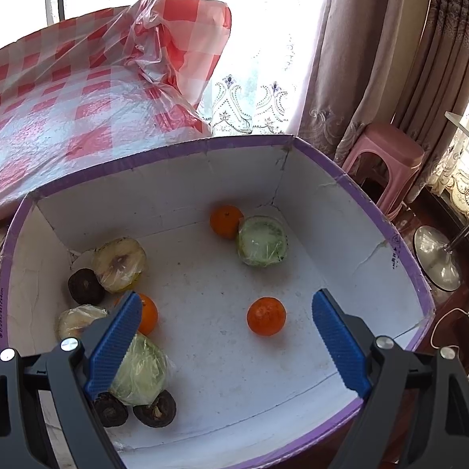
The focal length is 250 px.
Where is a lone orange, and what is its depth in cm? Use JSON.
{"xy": [266, 316], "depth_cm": 21.6}
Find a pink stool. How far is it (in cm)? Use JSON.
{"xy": [385, 158], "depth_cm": 81.5}
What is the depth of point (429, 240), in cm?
104.7
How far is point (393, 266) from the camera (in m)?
0.186
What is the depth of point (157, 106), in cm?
29.5
